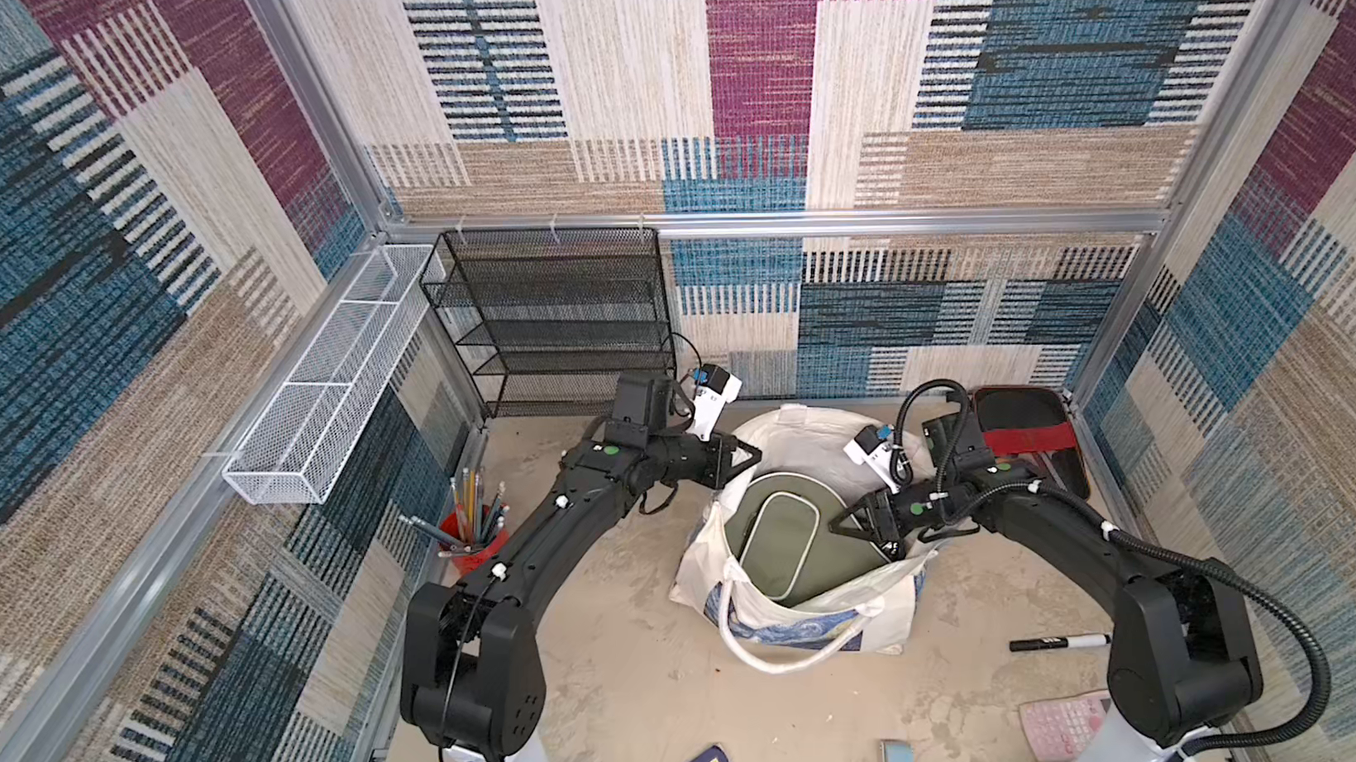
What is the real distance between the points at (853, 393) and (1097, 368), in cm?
45.6
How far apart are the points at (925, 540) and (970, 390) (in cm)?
56.4
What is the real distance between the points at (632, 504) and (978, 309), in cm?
76.9
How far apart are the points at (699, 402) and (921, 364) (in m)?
0.60
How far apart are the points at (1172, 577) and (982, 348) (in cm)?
75.7
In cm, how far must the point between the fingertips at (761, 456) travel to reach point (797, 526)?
10.6
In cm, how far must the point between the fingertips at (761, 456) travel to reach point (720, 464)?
10.8
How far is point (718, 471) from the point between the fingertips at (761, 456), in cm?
10.9
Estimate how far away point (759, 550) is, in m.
0.83
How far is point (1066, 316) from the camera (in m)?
1.13
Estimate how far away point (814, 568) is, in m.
0.84
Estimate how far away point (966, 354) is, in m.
1.20
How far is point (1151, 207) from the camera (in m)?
0.96
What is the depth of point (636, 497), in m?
0.65
